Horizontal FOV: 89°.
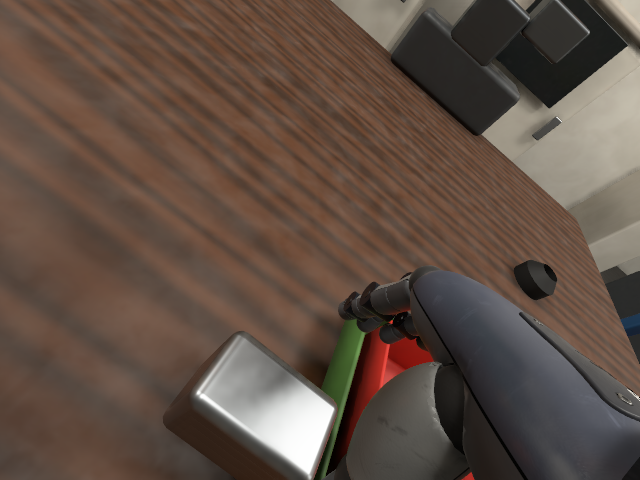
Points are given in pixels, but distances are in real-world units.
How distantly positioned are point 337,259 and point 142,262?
227 mm

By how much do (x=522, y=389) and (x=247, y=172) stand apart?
0.398 m

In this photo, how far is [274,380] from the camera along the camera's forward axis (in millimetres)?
203

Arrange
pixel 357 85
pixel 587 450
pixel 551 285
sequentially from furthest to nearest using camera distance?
pixel 357 85
pixel 551 285
pixel 587 450

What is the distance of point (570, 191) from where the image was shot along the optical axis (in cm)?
423.8

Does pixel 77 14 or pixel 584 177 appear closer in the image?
pixel 77 14

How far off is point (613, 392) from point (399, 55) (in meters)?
1.143

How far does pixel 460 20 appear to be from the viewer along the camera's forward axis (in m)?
0.922

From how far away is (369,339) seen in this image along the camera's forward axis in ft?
1.104

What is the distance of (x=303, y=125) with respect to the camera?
559 millimetres

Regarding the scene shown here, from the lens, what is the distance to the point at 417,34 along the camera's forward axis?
96.7cm

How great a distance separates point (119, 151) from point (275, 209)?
0.179 m

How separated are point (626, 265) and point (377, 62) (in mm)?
5600

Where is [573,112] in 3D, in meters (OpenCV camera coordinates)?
(1.923, -0.967, 2.448)

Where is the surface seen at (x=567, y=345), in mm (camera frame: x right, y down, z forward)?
(68, 29, 89)

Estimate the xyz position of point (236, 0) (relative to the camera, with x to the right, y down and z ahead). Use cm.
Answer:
(-17.8, -51.0, 68.7)

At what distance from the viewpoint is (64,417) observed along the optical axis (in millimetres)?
210

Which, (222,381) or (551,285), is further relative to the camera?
(551,285)

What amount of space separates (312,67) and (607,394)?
0.764 metres

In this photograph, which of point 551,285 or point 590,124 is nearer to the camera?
point 551,285

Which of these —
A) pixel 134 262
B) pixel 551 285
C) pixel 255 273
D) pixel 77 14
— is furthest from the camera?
pixel 551 285

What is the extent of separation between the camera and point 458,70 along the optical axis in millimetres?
988

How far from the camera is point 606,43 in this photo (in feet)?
6.952
